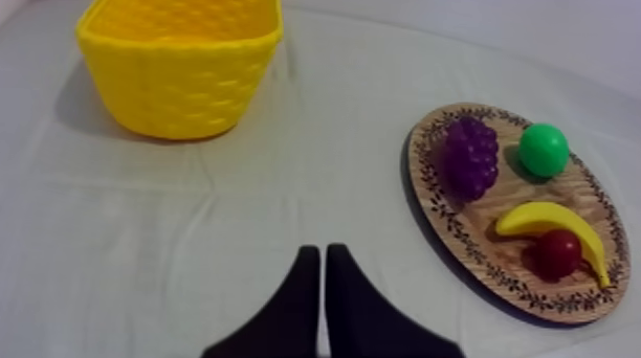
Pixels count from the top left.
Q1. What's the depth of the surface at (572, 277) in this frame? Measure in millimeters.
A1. Approximately 365 mm.

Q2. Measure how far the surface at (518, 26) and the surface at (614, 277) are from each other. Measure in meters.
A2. Approximately 0.555 m.

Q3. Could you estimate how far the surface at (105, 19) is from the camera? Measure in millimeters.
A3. Approximately 359 mm.

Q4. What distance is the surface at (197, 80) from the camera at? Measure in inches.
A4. Approximately 13.2 in.

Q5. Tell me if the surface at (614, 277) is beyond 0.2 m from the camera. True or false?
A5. True.

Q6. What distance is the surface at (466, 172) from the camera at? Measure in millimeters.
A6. Approximately 388 mm.

